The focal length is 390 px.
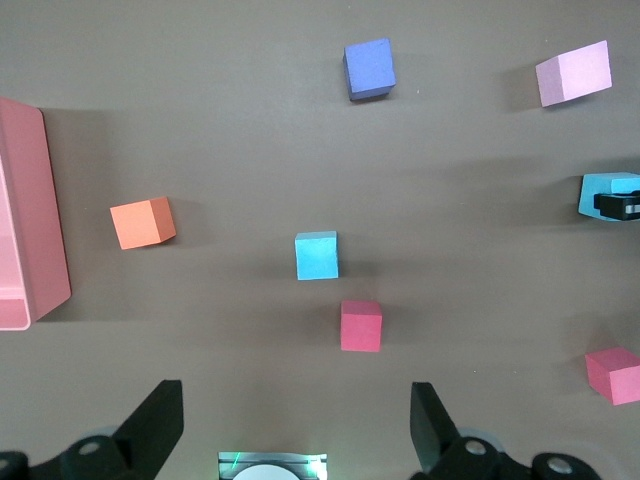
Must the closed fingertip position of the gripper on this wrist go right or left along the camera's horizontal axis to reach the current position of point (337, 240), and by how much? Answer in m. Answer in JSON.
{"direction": "right", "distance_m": 0.033}

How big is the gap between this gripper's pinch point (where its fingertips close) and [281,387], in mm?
536

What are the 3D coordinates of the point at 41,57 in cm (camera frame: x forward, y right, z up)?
(56.2, -41.1, 27.3)

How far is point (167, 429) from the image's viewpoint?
13.7cm

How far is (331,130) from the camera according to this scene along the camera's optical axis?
22.69 inches

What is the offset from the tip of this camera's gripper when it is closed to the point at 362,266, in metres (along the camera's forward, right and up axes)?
(0.454, 0.073, 0.027)

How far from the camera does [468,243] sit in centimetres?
60.8

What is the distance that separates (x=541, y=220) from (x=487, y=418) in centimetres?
35.2

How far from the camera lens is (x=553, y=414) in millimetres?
667

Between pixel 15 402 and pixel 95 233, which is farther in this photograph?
pixel 15 402

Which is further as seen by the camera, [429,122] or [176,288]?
[176,288]

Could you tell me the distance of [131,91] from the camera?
1.868 ft

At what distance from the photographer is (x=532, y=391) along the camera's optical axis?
0.658 meters

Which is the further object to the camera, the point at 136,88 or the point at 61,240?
the point at 61,240

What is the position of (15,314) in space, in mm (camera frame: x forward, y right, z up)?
(581, -465, -106)

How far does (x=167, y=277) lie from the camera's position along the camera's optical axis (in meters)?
0.627

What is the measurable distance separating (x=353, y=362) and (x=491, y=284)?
0.259m

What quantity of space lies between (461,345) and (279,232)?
354 mm

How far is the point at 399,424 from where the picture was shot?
2.213 ft

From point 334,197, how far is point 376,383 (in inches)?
12.76

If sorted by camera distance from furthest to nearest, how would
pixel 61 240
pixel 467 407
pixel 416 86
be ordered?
pixel 467 407 > pixel 61 240 > pixel 416 86

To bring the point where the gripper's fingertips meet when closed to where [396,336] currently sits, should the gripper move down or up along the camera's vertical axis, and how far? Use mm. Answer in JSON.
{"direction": "down", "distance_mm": 90}

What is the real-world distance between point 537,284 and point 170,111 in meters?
0.631

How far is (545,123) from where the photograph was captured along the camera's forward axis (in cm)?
56.9

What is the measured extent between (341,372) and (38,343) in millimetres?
519

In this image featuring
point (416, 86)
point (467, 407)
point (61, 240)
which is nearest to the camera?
point (416, 86)

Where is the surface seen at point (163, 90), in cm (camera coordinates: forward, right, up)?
(56.8, -23.6, 22.7)
